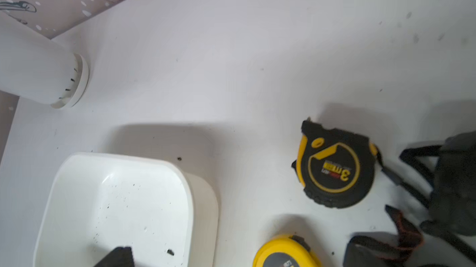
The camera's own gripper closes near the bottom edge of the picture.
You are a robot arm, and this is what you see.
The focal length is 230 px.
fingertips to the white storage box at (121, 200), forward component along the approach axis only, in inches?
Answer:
7 inches
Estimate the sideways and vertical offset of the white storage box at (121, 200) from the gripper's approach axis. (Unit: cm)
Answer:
17 centimetres to the left, 15 centimetres down
